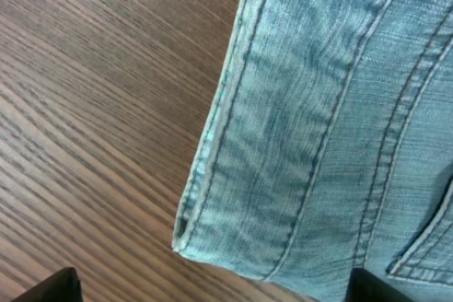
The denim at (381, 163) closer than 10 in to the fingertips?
Yes.
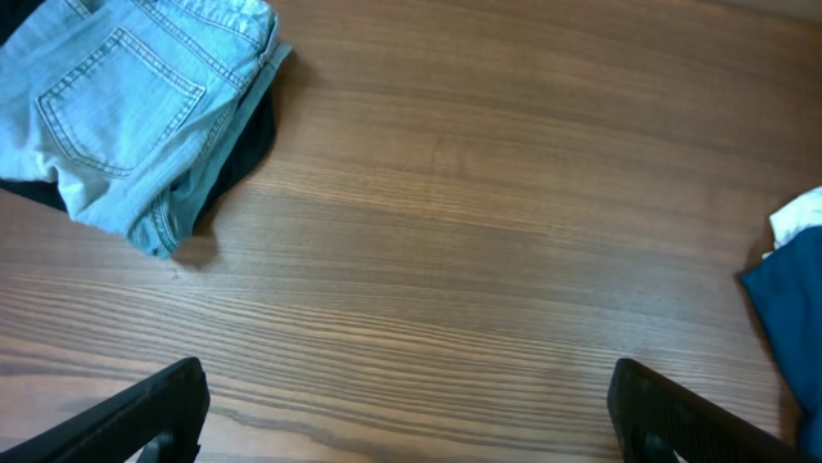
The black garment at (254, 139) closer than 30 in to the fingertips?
Yes.
